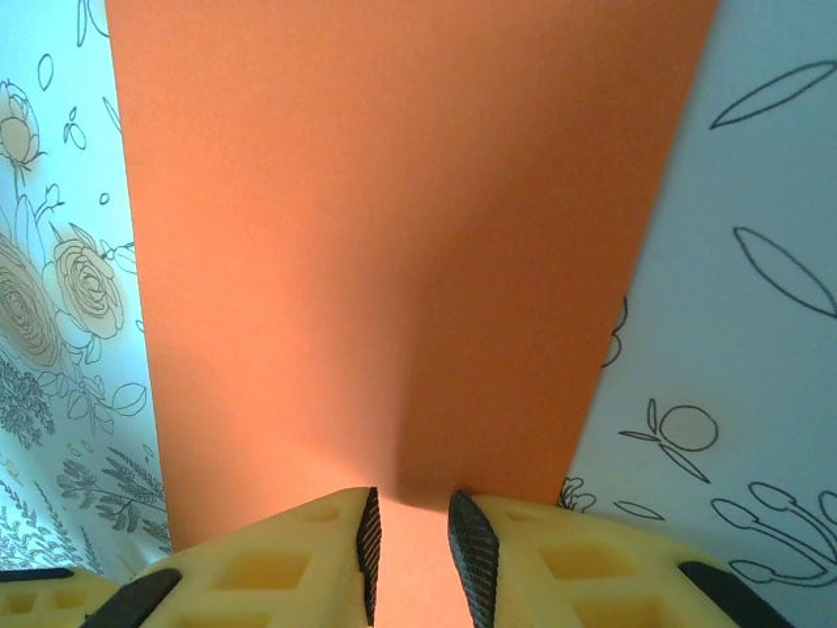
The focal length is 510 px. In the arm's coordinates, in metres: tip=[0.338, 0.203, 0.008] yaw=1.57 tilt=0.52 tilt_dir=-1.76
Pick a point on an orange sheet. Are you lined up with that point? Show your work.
Orange sheet: at (394, 195)
Where the gripper would land: (431, 505)
Error right in the picture ≈ -0.005 m
Error up in the picture ≈ 0.056 m
Picture right, in the arm's axes = (cos(yaw), sin(yaw)) = (cos(1.57), sin(1.57)) = (0.001, 1.000)
Picture up, in the arm's axes = (-sin(yaw), cos(yaw)) = (-1.000, 0.001)
Move = error right * picture right + error up * picture up = -0.005 * (0.001, 1.000) + 0.056 * (-1.000, 0.001) = (-0.056, -0.005) m
Goal = tip + move = (0.338, 0.203) + (-0.056, -0.005) = (0.282, 0.198) m
Distance to move = sqrt((-0.056)^2 + (-0.005)^2) = 0.056 m
Lined up (within 0.02 m)? 0.056 >= 0.02, so no
